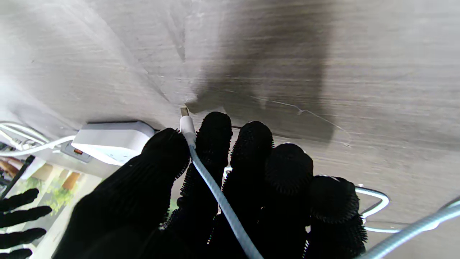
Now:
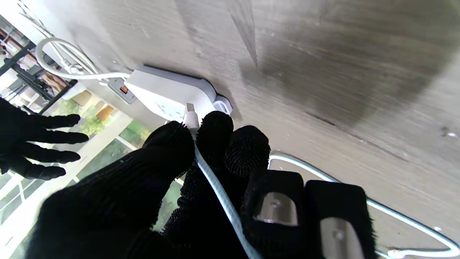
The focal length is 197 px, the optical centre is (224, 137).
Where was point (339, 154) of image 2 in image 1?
hidden
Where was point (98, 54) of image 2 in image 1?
[44, 125]
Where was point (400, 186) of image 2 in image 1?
[315, 159]
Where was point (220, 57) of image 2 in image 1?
[140, 100]
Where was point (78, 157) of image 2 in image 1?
[44, 232]
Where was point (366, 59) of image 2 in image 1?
[225, 76]
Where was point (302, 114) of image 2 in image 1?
hidden
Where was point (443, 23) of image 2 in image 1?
[244, 46]
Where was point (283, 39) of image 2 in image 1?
[171, 76]
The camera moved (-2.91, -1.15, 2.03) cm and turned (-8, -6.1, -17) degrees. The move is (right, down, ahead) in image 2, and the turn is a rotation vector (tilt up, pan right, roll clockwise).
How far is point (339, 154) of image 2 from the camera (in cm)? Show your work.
Same point in image 1: hidden, so can't triangulate
Depth by eye ≈ 12.5 cm
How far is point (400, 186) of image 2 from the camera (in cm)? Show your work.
Same point in image 1: (315, 159)
Lens distortion: small
Without the rotation = (315, 159) rotated by (8, 6.1, 17) degrees = (333, 162)
Shift in x = 333 - 400 = -67 px
Pixels from centre = 333 - 224 = 109 px
Depth = (focal length * move right - pixels from centre * move ahead) / shift = (197 * (-2.91) - 109 * 2.03) / (-67) = (-573.27 - 221.27) / (-67) = -794.54 / (-67) = 11.9 cm
